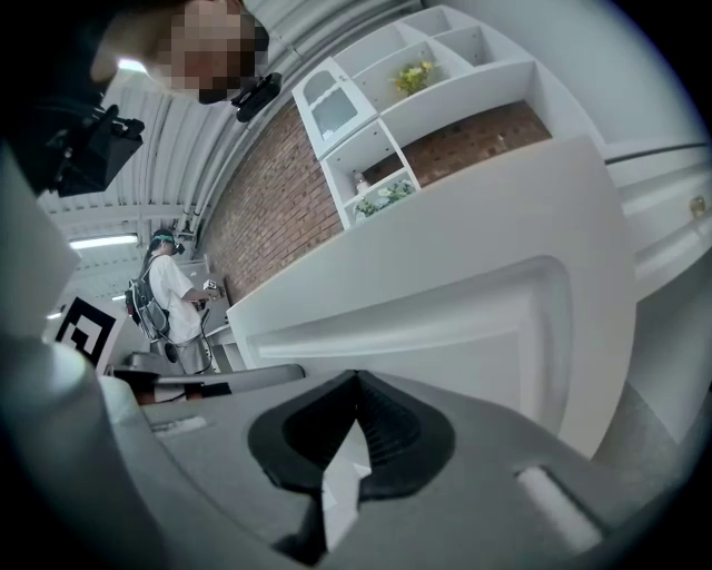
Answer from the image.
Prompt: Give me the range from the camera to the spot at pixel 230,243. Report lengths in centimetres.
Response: 169.8 cm or so.

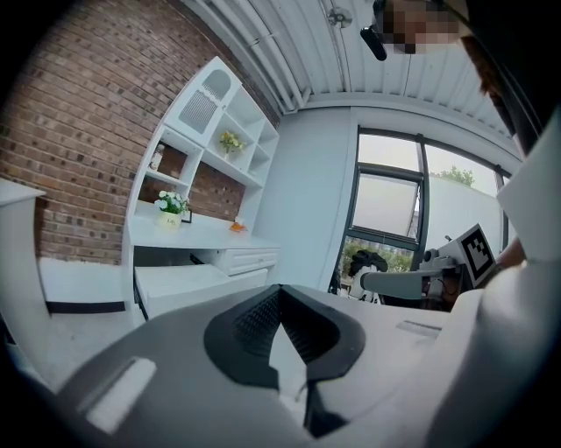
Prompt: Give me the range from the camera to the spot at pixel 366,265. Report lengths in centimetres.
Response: 114.0 cm or so.

